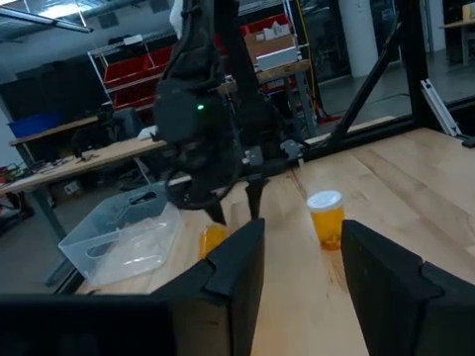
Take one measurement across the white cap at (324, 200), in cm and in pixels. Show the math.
Physical size ≈ 4.5 cm
Edge pixels: (307, 204), (342, 197)
Size in the image = √((342 - 307)² + (204 - 197)²) = 36 px
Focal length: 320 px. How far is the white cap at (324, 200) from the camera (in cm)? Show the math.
Distance = focal length · physical size / size in the image = 320 · 4.5 / 36 = 40.0 cm
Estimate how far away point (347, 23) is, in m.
4.972
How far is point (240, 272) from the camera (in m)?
0.069
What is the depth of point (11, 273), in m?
2.905
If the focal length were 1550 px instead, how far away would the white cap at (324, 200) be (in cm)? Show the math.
Distance = focal length · physical size / size in the image = 1550 · 4.5 / 36 = 193.8 cm
